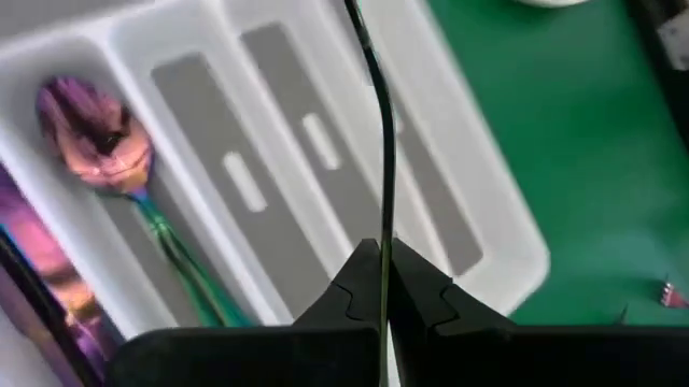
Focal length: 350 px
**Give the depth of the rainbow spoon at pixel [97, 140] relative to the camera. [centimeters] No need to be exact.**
It's 18 centimeters away.

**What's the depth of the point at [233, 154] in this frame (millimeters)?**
About 230 millimeters.

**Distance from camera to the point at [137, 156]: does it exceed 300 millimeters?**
no

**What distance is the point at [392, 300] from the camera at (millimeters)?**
83 millimeters from the camera.

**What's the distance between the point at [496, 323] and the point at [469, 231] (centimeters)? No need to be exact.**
About 24 centimeters, straight-line.

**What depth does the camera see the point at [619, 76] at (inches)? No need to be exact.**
Somewhere near 14 inches.

